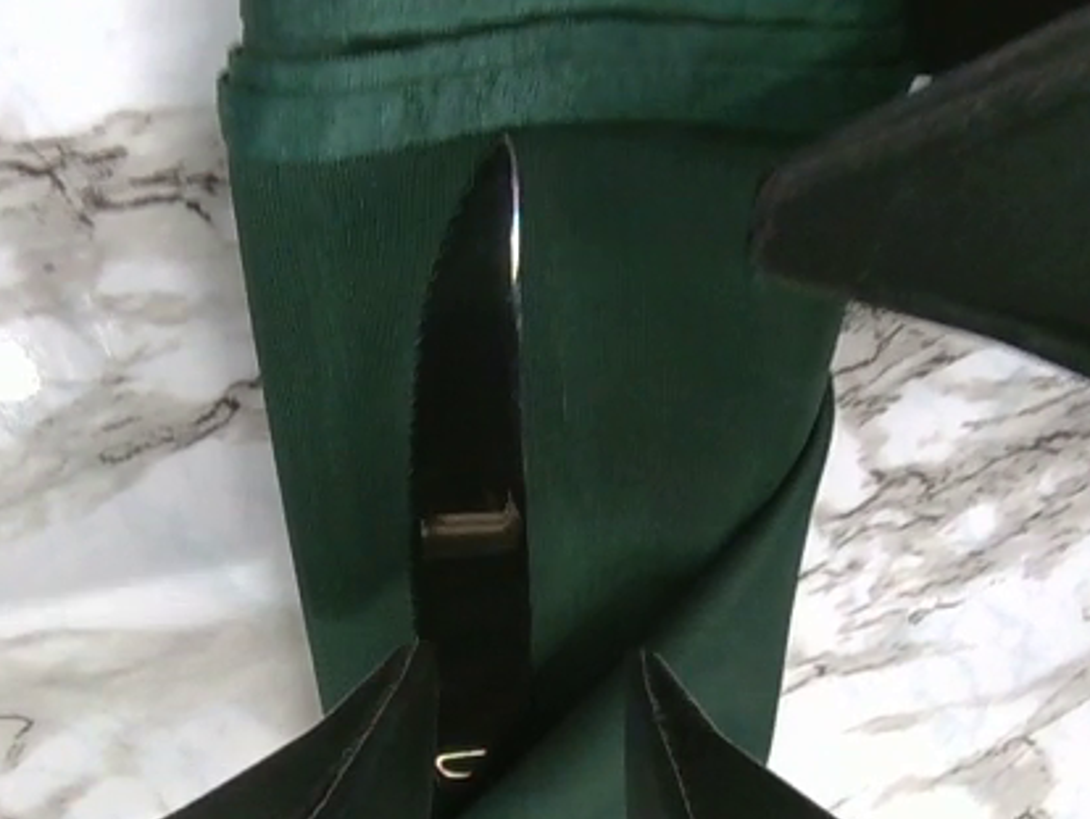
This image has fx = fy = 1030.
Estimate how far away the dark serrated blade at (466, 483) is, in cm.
15.8
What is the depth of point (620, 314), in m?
0.148
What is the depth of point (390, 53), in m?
0.114
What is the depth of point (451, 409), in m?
0.150
